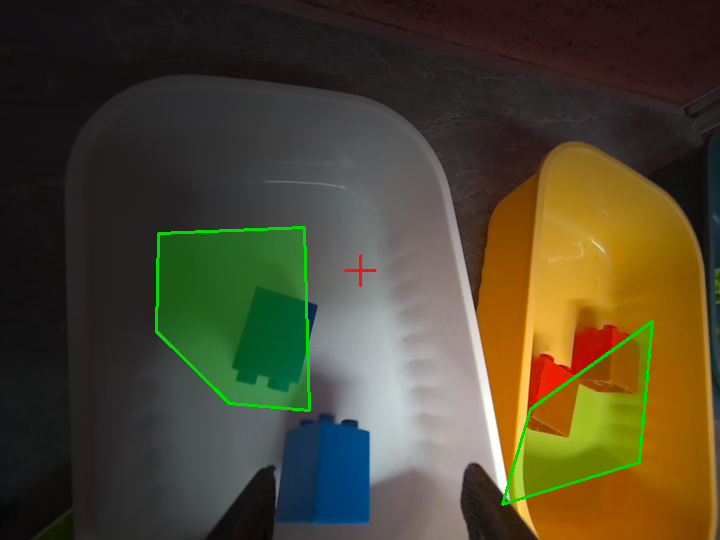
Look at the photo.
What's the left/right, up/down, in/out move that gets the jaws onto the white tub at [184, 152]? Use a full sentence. My fingers reach the white tub at [184, 152] once I move 9.0 cm to the left, 7.1 cm up and 12.0 cm forward.
